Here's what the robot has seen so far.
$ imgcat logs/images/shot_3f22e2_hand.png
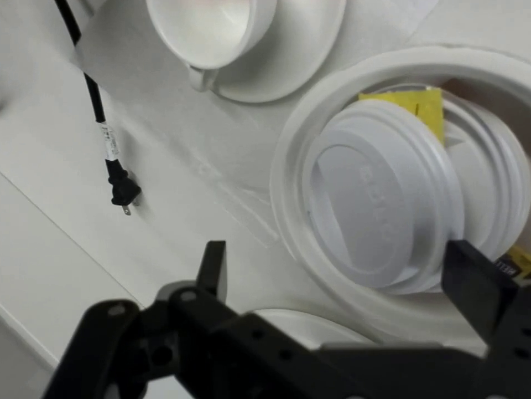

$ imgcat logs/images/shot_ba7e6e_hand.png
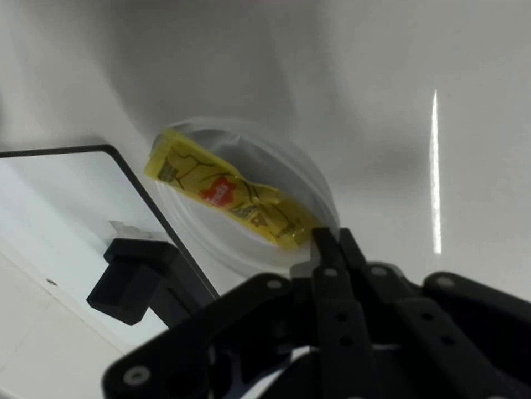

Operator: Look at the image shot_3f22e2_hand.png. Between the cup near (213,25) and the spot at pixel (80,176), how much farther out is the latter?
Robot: 7.9 inches
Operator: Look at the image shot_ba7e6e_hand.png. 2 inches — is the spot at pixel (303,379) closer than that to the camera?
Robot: no
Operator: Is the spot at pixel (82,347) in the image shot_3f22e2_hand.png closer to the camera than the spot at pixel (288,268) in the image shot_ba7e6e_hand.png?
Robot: yes
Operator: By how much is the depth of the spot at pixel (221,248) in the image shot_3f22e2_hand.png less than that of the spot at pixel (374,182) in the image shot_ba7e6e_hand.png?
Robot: 1.1 inches
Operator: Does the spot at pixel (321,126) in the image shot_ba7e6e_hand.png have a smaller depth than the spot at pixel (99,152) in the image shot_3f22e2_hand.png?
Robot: yes
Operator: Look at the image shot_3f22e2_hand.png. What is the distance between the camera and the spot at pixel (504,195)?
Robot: 6.3 inches
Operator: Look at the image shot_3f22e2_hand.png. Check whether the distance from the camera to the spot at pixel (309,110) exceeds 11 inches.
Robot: no
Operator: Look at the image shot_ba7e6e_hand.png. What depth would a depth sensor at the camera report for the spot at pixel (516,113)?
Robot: 5.4 inches
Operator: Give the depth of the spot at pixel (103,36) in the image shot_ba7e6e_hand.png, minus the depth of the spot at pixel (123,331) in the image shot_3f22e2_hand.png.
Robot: 2.7 inches
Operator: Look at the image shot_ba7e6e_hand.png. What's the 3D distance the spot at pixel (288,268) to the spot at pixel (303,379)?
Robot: 4.3 inches
